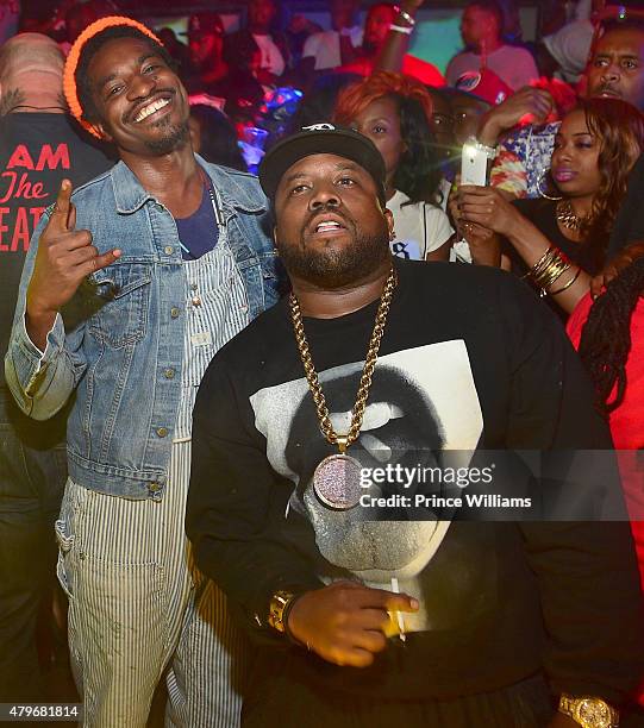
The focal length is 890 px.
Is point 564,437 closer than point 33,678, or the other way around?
point 564,437

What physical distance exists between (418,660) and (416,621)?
7 centimetres

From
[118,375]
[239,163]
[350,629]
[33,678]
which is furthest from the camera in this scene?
[239,163]

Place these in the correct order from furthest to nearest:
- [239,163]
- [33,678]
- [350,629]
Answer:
1. [239,163]
2. [33,678]
3. [350,629]

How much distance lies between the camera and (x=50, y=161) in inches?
94.6

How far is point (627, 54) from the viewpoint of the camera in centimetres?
294

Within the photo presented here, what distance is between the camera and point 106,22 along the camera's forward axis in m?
2.21

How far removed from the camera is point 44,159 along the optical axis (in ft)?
7.88

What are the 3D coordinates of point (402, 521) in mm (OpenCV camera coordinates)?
(147, 287, 1626)

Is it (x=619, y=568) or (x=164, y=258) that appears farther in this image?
(x=164, y=258)

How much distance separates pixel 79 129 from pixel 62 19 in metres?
1.29

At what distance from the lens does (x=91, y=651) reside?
215cm

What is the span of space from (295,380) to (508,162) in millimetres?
1536

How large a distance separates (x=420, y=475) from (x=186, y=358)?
2.48 ft

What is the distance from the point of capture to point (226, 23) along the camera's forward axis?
4320 millimetres

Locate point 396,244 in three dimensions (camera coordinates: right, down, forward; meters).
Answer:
(0.23, -0.36, 2.71)

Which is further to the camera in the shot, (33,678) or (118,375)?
(33,678)

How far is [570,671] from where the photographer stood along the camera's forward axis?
153 centimetres

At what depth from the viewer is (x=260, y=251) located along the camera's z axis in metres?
2.30

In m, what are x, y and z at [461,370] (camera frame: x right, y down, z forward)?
(0.25, 0.01, 1.58)

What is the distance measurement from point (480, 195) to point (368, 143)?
2.04ft

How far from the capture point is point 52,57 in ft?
8.57

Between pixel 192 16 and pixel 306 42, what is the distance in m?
0.79
